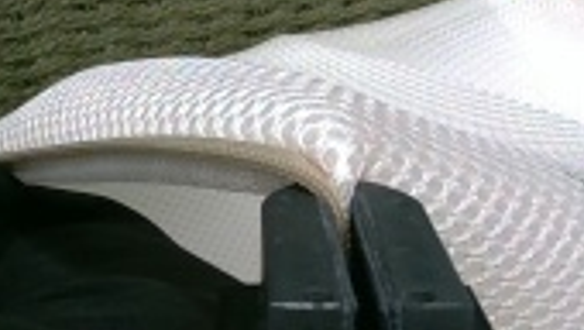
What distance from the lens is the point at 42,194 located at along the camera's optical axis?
0.172 m

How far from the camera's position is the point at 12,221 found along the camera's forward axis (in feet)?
0.554

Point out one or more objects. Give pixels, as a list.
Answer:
- mesh (506,166)

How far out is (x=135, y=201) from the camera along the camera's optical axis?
17.2cm

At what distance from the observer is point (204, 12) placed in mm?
310

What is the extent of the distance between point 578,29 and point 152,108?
314 millimetres

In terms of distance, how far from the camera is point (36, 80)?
28.8 cm

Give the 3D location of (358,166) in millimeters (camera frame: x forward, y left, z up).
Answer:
(124, -11, 0)

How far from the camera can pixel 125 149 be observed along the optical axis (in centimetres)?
15.8

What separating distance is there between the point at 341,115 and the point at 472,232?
1.45 inches

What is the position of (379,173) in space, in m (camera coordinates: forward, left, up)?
(0.130, -0.015, -0.002)

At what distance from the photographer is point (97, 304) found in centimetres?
13.8

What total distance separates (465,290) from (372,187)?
1.46 inches

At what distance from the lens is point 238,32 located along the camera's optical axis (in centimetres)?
33.1
